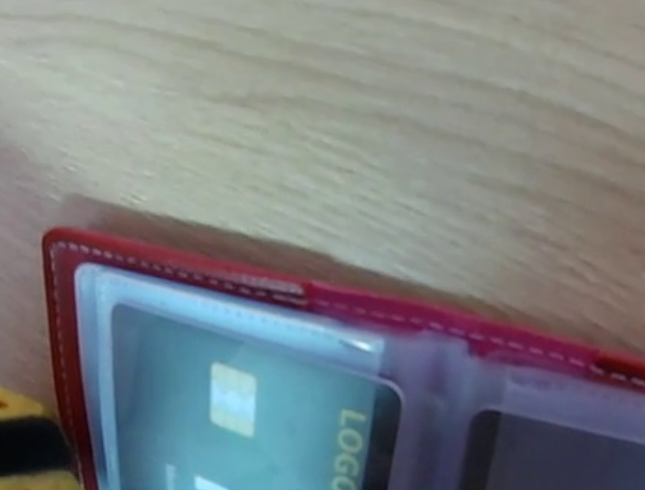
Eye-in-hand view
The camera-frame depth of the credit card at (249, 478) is 4.0 inches.
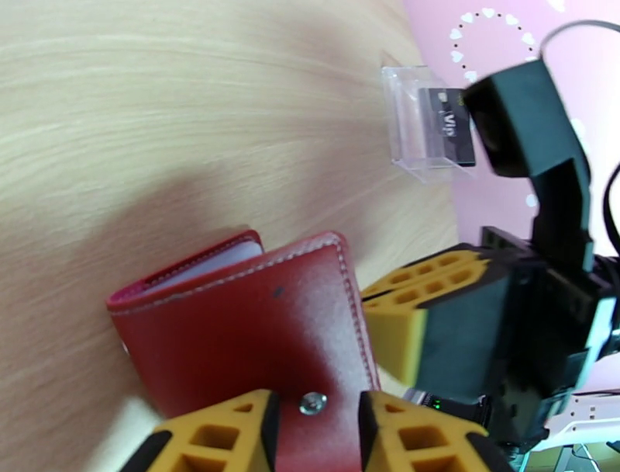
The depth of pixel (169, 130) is 4.4 inches.
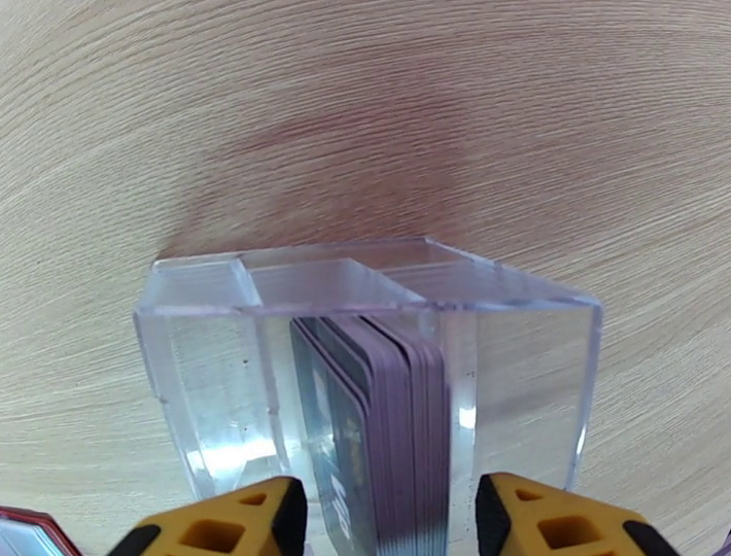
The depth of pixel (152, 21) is 4.4 inches.
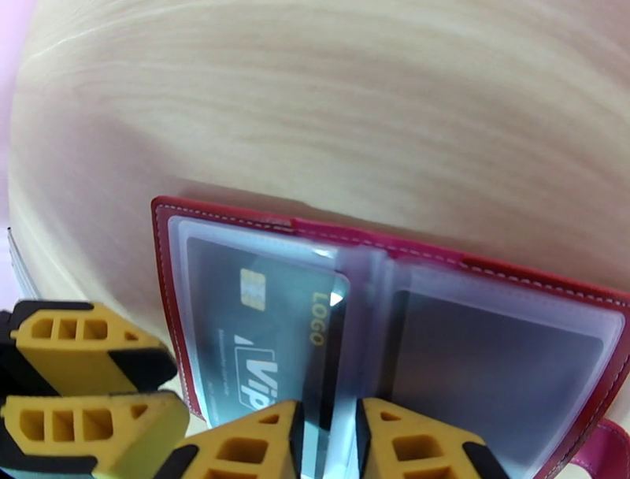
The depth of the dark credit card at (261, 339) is 3.9 inches.
